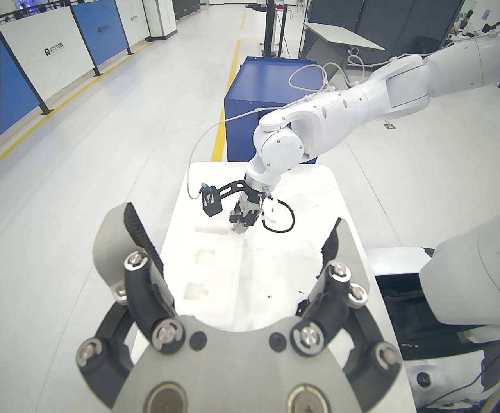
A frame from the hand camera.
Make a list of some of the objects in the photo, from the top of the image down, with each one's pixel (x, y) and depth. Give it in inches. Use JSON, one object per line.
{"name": "dark grey divider panel", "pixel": [345, 13], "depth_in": 107.9}
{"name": "white partition panel", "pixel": [132, 16], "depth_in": 152.2}
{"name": "blue partition panel", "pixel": [99, 21], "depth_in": 117.3}
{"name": "grey folding table", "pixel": [331, 43], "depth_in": 71.3}
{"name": "blue metal cabinet", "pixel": [259, 82], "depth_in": 32.4}

